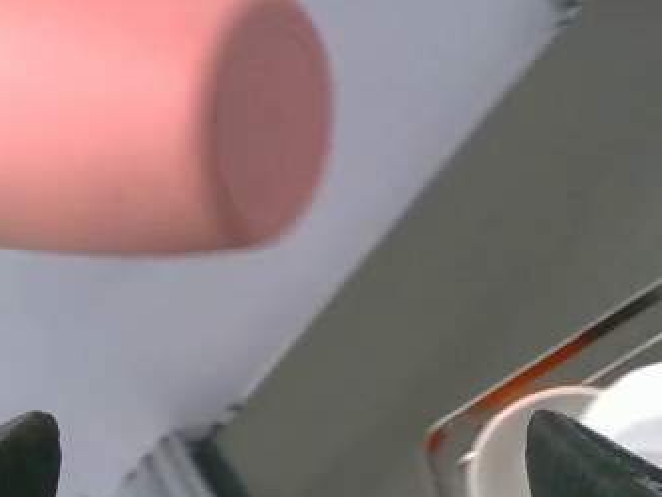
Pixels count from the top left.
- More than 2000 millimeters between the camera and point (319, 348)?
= No
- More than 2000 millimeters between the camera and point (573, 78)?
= No
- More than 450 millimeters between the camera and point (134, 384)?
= Yes
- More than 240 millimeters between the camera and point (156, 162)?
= No
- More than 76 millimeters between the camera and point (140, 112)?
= Yes
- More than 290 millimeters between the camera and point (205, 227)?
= No
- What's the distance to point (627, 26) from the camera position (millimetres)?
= 846
